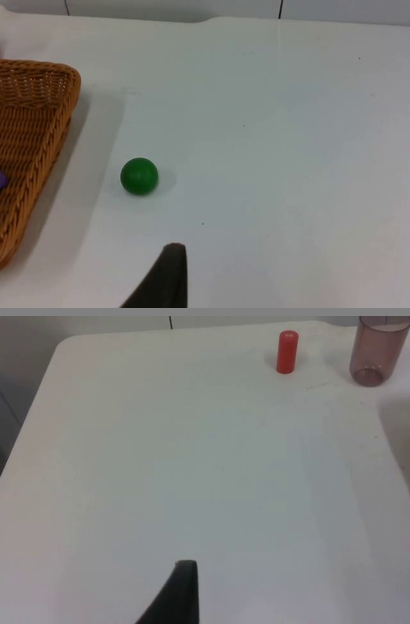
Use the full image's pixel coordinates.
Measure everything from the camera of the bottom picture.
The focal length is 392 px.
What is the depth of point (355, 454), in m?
0.517
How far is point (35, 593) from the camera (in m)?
0.416
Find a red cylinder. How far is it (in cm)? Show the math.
Pixel: (287, 352)
Endpoints: (285, 374), (289, 330)
Size in pixels = √((289 − 285)² + (374 − 330)²) = 44 px
Real size ≈ 6.8 cm
Depth = focal length × real size / size in pixels = 392 × 6.8 / 44 = 60.6 cm
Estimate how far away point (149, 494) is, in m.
0.494
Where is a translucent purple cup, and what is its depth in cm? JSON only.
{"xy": [377, 348], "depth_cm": 54.8}
